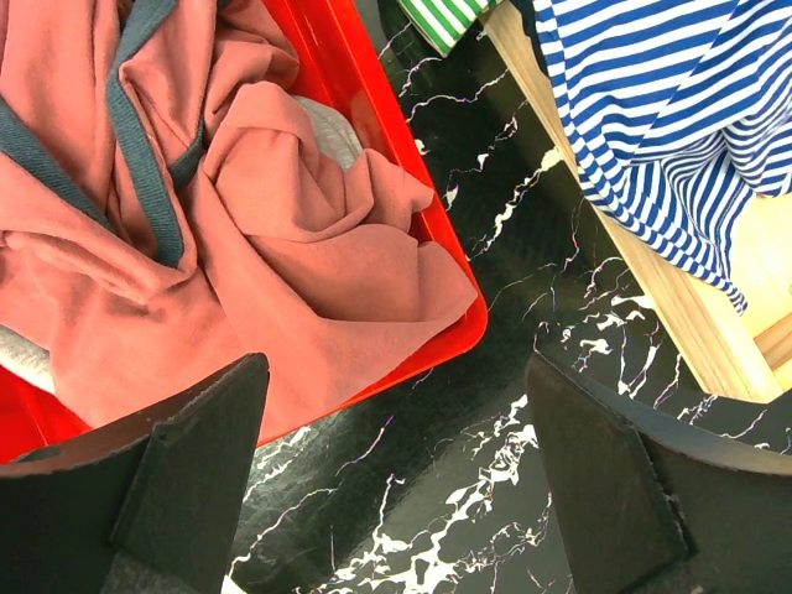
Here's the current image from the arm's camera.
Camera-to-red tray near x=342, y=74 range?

11.1 inches

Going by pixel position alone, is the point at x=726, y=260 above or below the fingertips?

above

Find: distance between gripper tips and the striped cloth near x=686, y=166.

9.0 inches

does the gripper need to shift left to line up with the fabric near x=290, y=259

yes

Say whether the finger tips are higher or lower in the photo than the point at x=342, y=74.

lower

